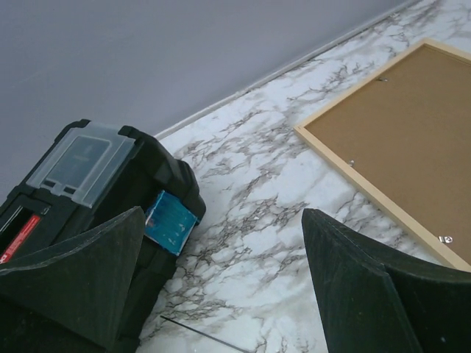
The lateral offset of the small metal clip at (445, 239) from the gripper fingertips is 286 millimeters to the right.
The approach-axis offset between the TCP and the small metal clip at (445, 239) is 102 millimeters.
